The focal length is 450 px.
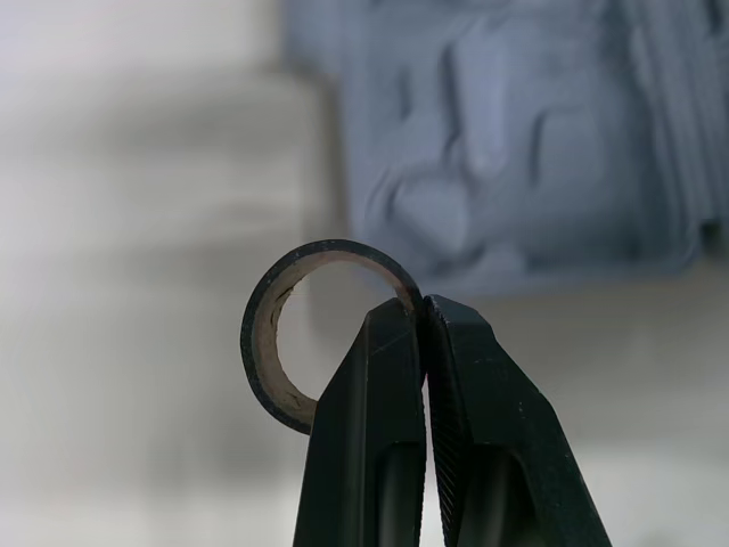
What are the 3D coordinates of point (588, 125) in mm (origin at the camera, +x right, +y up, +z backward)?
(86, 56, -169)

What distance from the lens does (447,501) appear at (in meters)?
0.068

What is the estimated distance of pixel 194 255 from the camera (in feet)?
0.531

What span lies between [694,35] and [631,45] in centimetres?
2.4

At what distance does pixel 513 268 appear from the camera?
6.13 inches

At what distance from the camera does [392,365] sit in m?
0.069

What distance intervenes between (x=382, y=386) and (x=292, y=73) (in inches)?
5.68

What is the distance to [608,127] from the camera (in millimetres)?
169

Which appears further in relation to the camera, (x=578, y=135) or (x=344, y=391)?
(x=578, y=135)

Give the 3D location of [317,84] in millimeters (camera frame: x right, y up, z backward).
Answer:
(-18, 72, -170)

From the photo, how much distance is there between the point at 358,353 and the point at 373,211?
90 millimetres

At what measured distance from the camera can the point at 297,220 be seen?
0.165 m

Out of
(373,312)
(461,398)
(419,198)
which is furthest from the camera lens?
(419,198)

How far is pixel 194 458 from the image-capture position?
5.69 inches

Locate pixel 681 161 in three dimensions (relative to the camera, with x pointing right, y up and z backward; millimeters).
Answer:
(116, 41, -161)

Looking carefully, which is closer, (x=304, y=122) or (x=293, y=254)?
(x=293, y=254)

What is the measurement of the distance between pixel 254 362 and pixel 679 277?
0.163 meters

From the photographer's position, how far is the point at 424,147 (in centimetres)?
16.3

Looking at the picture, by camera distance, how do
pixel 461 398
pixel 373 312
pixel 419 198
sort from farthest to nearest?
pixel 419 198, pixel 373 312, pixel 461 398

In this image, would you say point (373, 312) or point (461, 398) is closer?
point (461, 398)

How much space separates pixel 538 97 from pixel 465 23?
4.0 centimetres

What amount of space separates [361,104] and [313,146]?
0.024 metres

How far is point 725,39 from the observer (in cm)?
17.4
